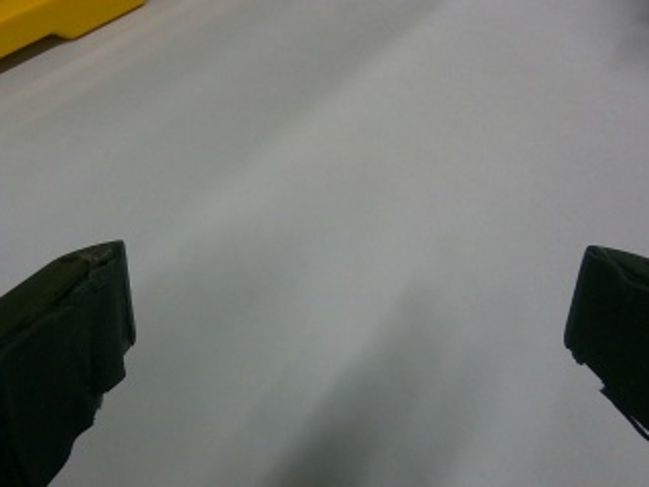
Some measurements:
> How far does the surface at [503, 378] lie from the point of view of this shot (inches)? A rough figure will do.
6 in
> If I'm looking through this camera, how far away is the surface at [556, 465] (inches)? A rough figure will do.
6 in
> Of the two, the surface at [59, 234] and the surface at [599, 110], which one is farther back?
the surface at [599, 110]
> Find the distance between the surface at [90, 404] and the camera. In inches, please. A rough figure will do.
3 in
